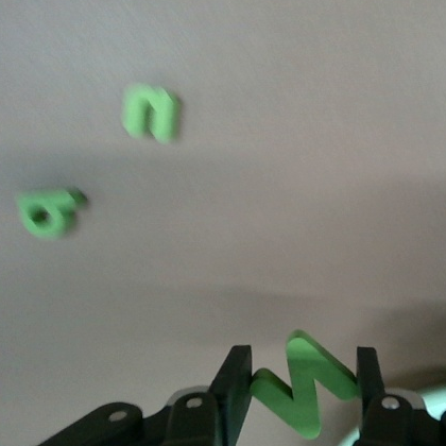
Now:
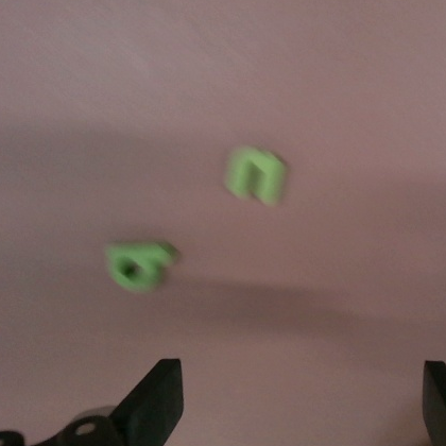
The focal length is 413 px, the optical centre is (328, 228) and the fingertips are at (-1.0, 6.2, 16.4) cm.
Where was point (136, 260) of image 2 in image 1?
[46, 207]
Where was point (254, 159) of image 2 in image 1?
[147, 97]
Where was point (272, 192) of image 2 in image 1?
[165, 129]
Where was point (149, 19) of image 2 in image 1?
out of view
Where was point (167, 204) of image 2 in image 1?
[70, 148]
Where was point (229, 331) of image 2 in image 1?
[141, 275]
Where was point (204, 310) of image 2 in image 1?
[115, 254]
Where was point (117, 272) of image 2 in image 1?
[28, 220]
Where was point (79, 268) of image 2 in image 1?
out of view
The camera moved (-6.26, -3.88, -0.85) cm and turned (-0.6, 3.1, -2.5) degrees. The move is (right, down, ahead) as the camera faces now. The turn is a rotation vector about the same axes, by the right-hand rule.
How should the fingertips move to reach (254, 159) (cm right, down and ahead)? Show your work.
Match in image 1: (147, 97)
Lens distortion: small
Corrected for the turn = (147, 97) rotated by (0.6, -3.1, 2.5) degrees = (125, 80)
Parallax in x = 125 - 254 = -129 px
Pixels from centre = 125 - 328 = -203 px
Depth = (focal length · move right - pixels from centre · move ahead) / parallax = (413 · (-6.26) - (-203) · (-0.85)) / (-129) = (-2585.38 - 172.55) / (-129) = -2757.93 / (-129) = 21.4 cm
Right of the camera = (x - centre x) · depth / focal length = (254 - 328) · 21.4 / 413 = -3.8 cm
Down from the camera = (y - centre y) · depth / focal length = (159 - 228) · 21.4 / 413 = -3.6 cm
From the fingertips = (right, down, depth) - fingertips = (-3.8, -3.6, 21.4) - (-1.0, 6.2, 16.4) = (-2.8, -9.8, 5.0) cm
Between the fingers? no
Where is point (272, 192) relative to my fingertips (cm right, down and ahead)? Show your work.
Match in image 1: (165, 129)
Lens distortion: small
Corrected for the turn = (165, 129) rotated by (0.6, -3.1, 2.5) degrees = (143, 114)
Parallax in x = 143 - 272 = -129 px
Pixels from centre = 143 - 328 = -185 px
Depth = (focal length · move right - pixels from centre · move ahead) / parallax = (413 · (-6.26) - (-185) · (-0.85)) / (-129) = (-2585.38 - 157.25) / (-129) = -2742.63 / (-129) = 21.3 cm
Right of the camera = (x - centre x) · depth / focal length = (272 - 328) · 21.3 / 413 = -2.9 cm
Down from the camera = (y - centre y) · depth / focal length = (192 - 228) · 21.3 / 413 = -1.9 cm
From the fingertips = (right, down, depth) - fingertips = (-2.9, -1.9, 21.3) - (-1.0, 6.2, 16.4) = (-1.9, -8.1, 4.9) cm
Between the fingers? no
